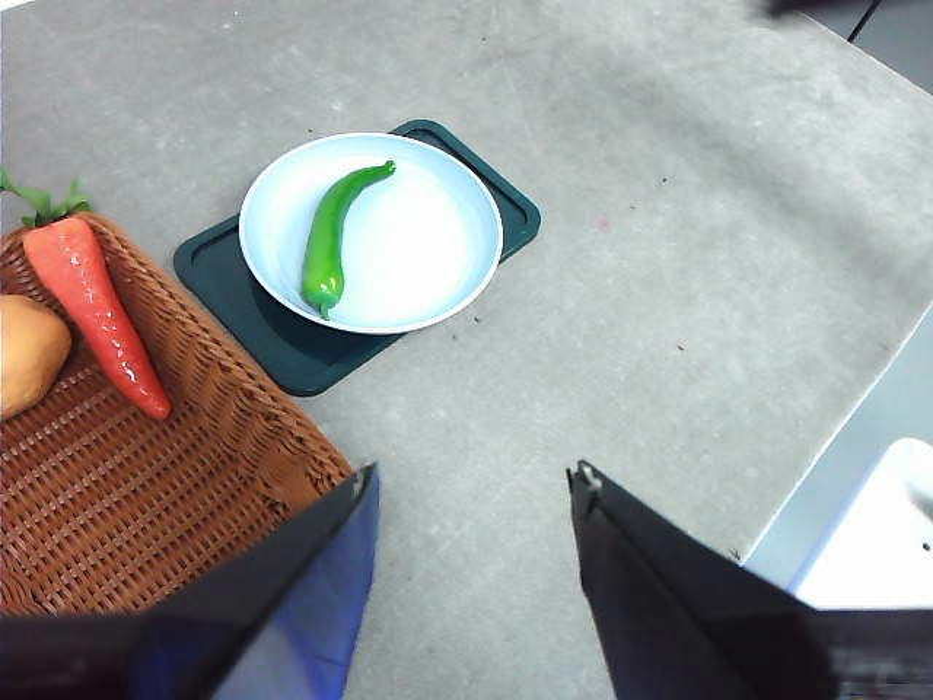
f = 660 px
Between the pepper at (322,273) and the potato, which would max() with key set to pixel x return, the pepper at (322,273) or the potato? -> the pepper
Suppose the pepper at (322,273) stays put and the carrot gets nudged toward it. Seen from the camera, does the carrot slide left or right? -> right
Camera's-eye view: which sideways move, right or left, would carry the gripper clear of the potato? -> right
